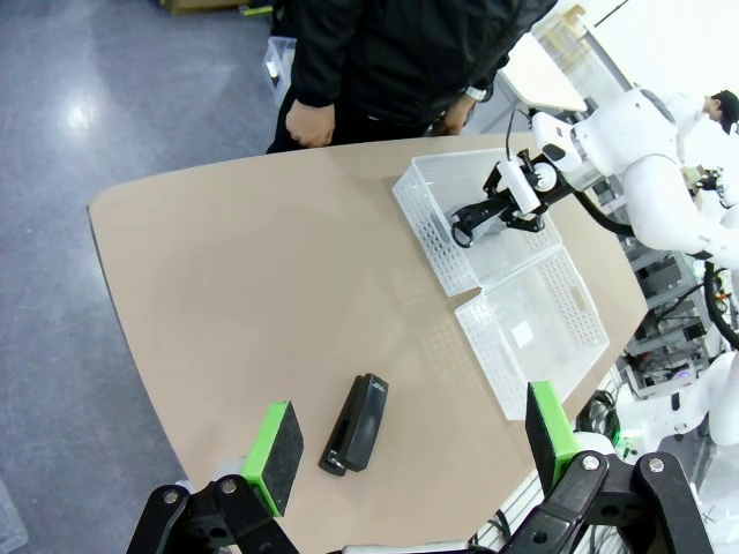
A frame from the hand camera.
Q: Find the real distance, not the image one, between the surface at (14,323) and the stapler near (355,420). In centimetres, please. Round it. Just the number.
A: 120
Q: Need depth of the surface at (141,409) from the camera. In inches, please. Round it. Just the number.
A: 43
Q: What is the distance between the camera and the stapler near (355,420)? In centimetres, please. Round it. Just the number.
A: 43
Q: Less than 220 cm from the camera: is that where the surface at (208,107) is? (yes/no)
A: yes
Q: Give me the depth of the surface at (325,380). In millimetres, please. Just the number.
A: 478
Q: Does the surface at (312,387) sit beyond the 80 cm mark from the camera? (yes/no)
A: no
